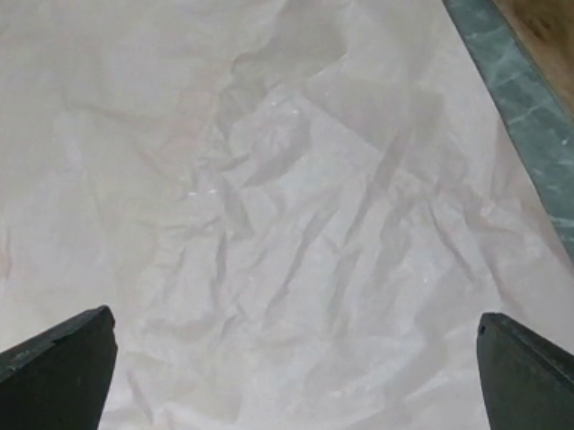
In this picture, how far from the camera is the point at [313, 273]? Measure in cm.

39.8 centimetres

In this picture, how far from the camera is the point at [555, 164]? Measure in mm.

370 millimetres

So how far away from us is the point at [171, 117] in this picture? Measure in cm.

44.6 centimetres

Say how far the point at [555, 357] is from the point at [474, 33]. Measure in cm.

32.8 centimetres

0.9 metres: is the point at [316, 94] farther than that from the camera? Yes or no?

No

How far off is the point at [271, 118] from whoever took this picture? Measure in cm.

42.5 centimetres

